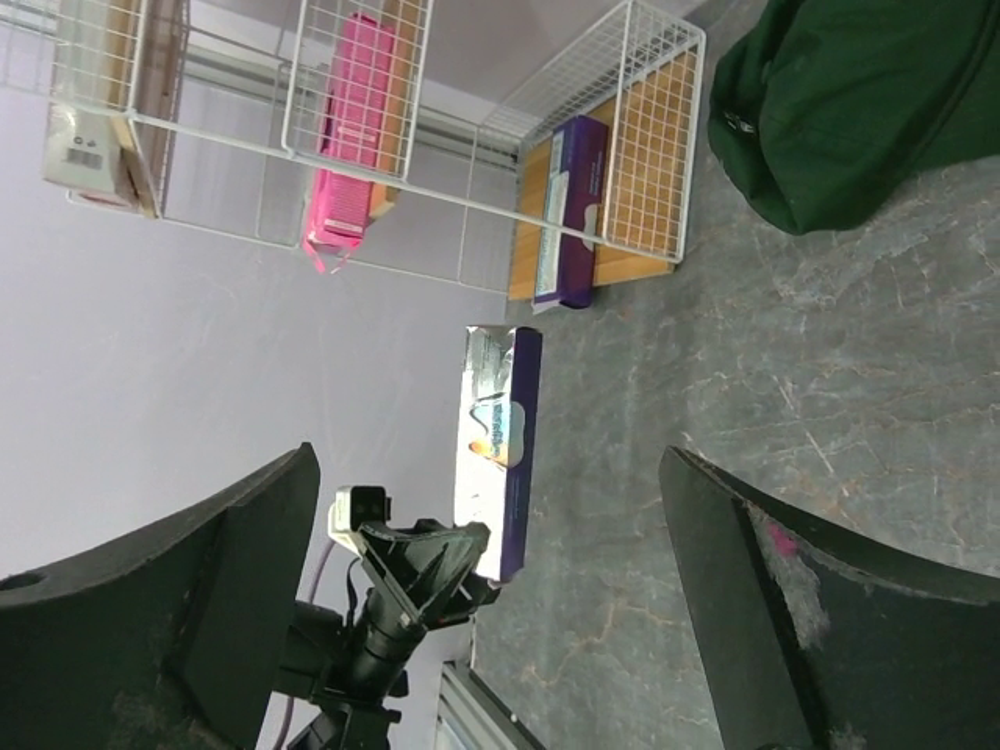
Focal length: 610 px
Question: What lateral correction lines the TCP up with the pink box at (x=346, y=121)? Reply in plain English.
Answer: Close to 10.3 centimetres to the left.

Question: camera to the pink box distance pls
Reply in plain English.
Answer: About 43.2 centimetres from the camera.

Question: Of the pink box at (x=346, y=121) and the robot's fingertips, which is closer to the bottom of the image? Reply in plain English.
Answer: The robot's fingertips are nearer the bottom of the image than the pink box at (x=346, y=121).

